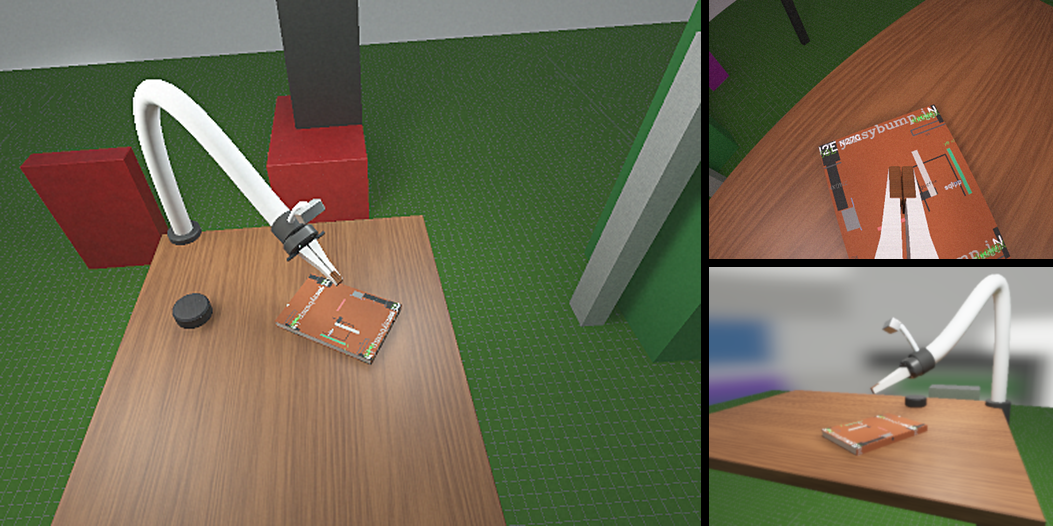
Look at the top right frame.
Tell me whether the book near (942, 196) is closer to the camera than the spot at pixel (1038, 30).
Yes.
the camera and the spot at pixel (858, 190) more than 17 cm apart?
Yes.
